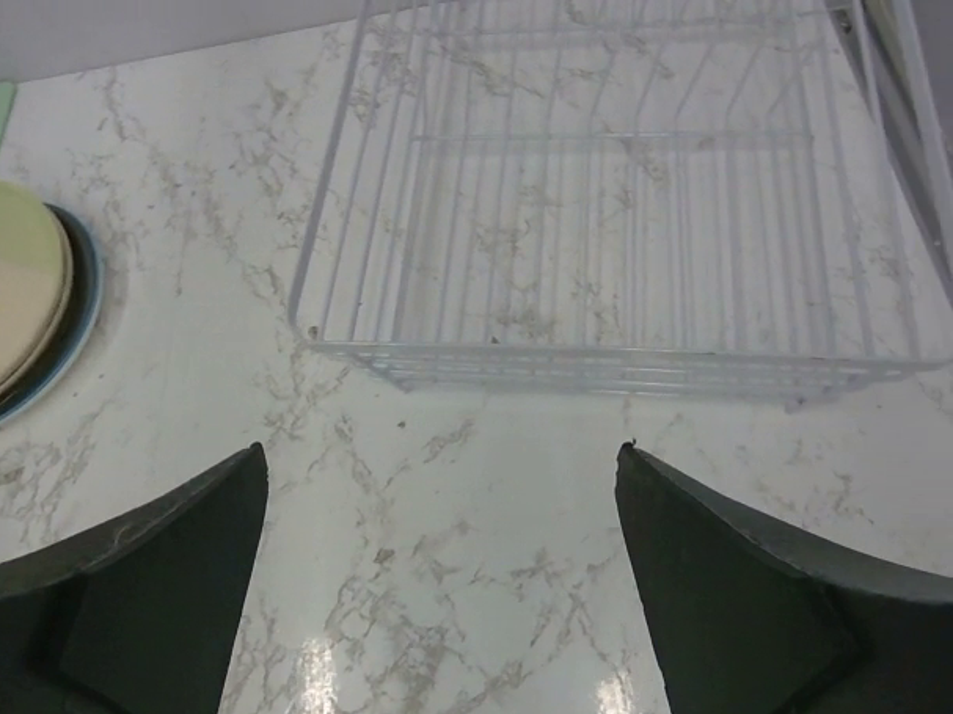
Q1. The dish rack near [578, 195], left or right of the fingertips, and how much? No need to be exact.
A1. 10 cm to the right

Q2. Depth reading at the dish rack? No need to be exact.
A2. approx. 44 cm

